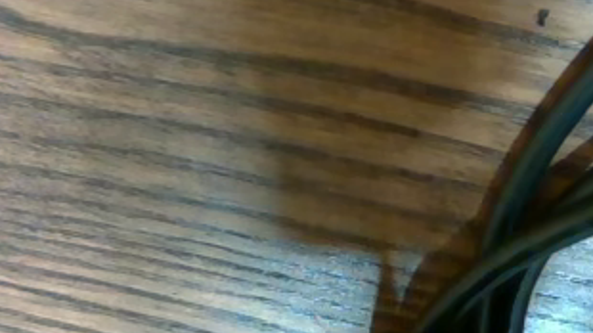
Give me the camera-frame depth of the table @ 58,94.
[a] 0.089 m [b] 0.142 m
a
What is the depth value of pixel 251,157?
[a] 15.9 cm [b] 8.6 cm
b
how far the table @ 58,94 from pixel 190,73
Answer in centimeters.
1.9 cm
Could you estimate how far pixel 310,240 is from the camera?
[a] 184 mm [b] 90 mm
b
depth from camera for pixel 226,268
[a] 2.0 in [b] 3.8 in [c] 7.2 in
b
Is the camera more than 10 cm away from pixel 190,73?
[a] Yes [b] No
b
